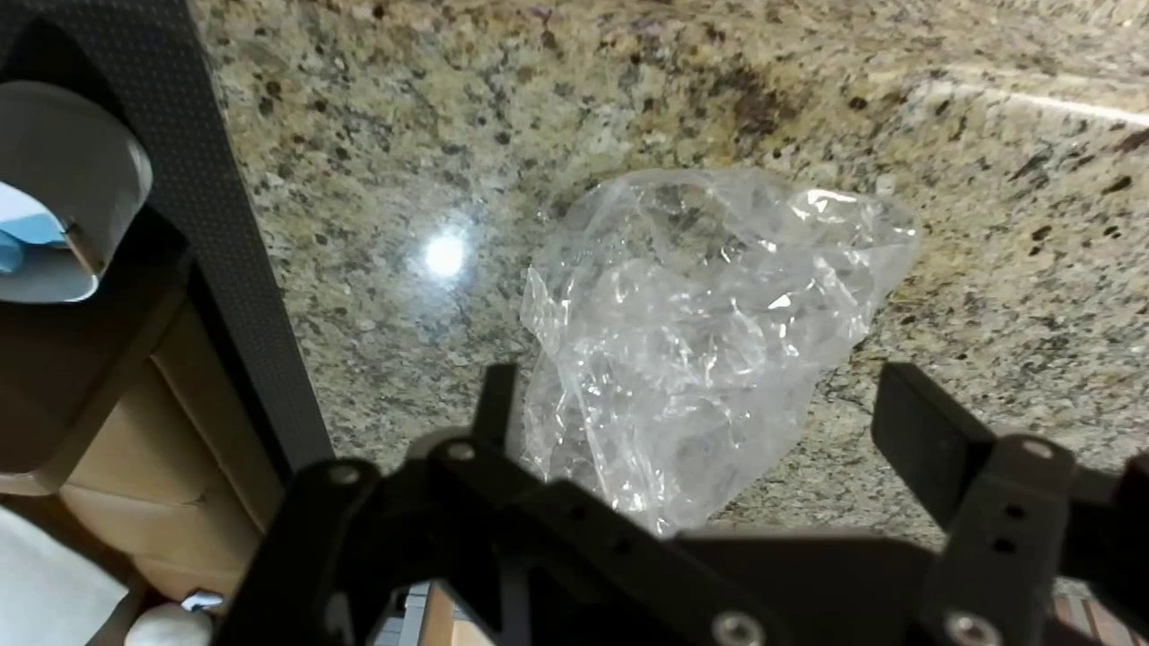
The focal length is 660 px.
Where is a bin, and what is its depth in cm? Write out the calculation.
Pixel: (81, 170)
Edges: (76, 93), (76, 301)
Size in the image = 301 - 93 = 208 px
True size ≈ 44.6 cm
Depth = focal length · true size / size in the image = 660 · 44.6 / 208 = 141.5 cm
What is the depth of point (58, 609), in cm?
223.1
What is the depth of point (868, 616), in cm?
8.1
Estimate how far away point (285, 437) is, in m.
2.427
